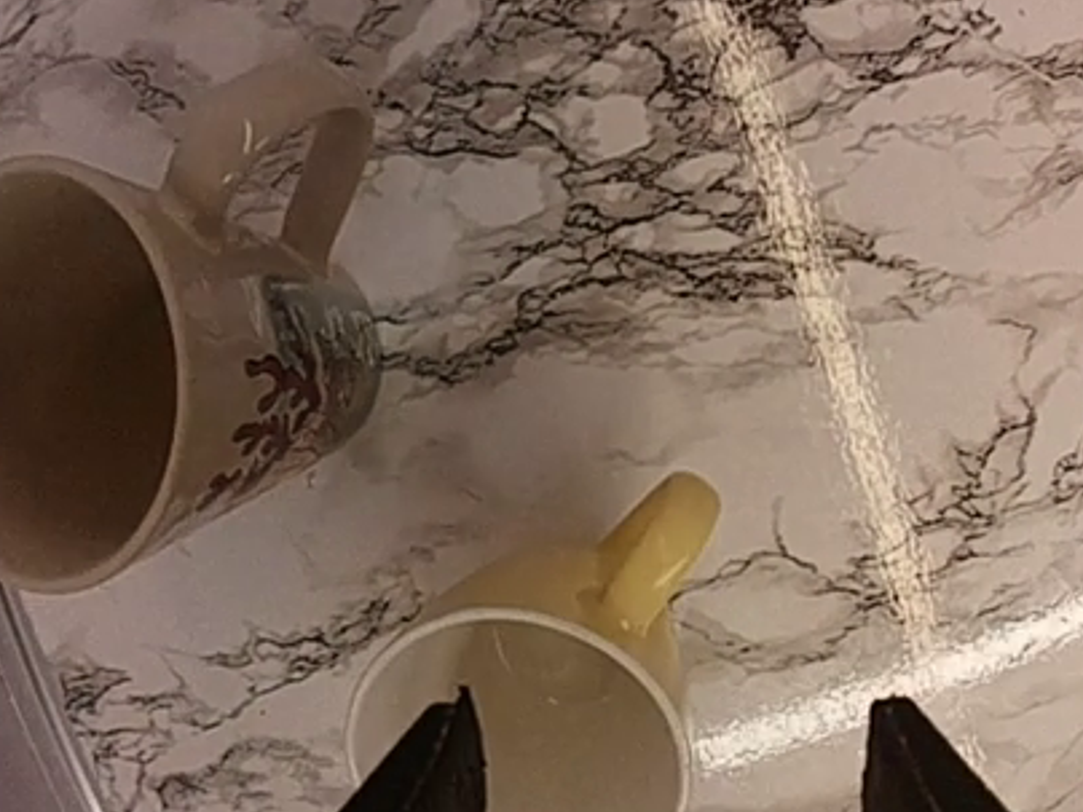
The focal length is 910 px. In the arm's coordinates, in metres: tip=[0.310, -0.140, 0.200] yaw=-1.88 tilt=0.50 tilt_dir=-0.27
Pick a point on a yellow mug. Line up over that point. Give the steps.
Yellow mug: at (583, 765)
Where the gripper would land: (685, 544)
Gap right in the picture ≈ -0.030 m
Gap up in the picture ≈ -0.076 m
Picture right, in the arm's axes = (cos(yaw), sin(yaw)) = (cos(-1.88), sin(-1.88)) = (-0.304, -0.953)
Picture up, in the arm's axes = (-sin(yaw), cos(yaw)) = (0.953, -0.304)
Move = gap right × picture right + gap up × picture up = -0.030 × (-0.304, -0.953) + (-0.076) × (0.953, -0.304) = (-0.063, 0.052) m
Goal = tip + move = (0.310, -0.140) + (-0.063, 0.052) = (0.247, -0.088) m
Distance to move = √((-0.063)² + 0.052²) = 0.082 m
Already lined up (within 0.02 m)? 0.082 ≥ 0.02, so no
